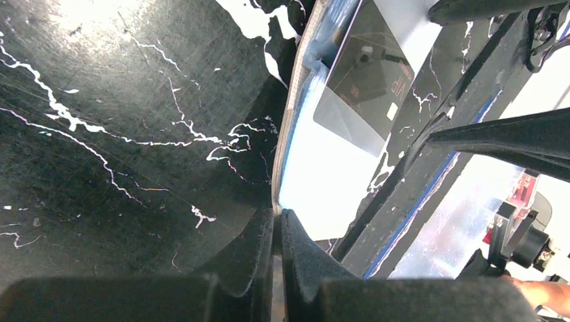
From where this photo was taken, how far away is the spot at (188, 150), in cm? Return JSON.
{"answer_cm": 13.0}
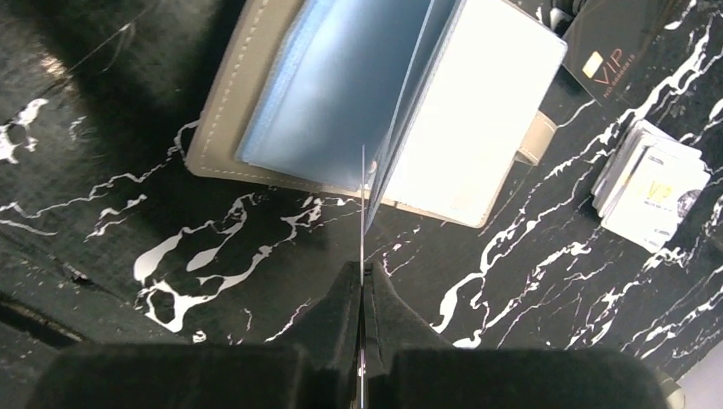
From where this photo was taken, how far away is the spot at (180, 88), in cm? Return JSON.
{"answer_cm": 15.7}
